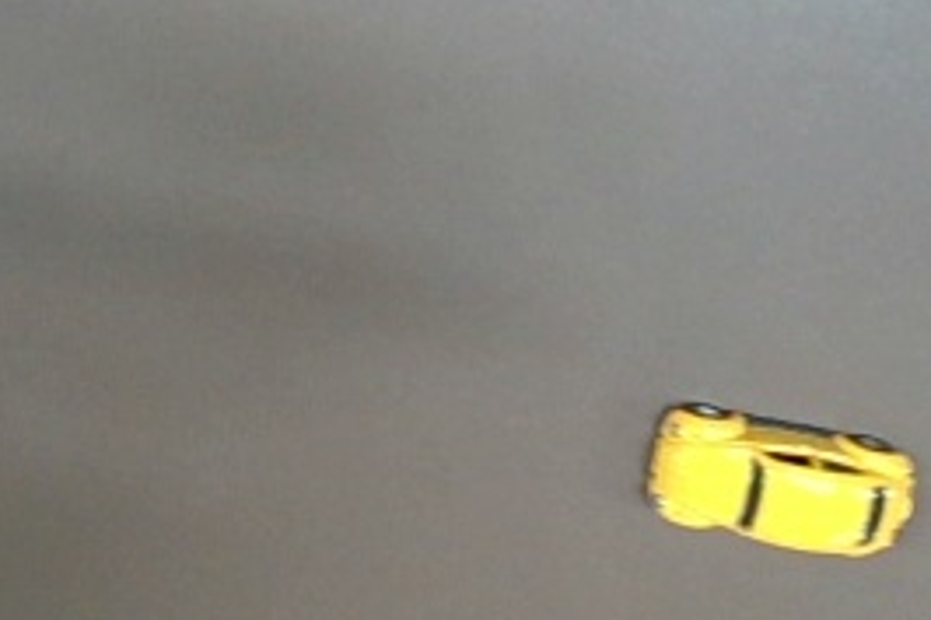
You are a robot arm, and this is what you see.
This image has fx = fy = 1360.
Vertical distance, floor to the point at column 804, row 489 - 36 mm
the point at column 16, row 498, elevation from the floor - 0 mm
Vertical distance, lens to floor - 535 mm
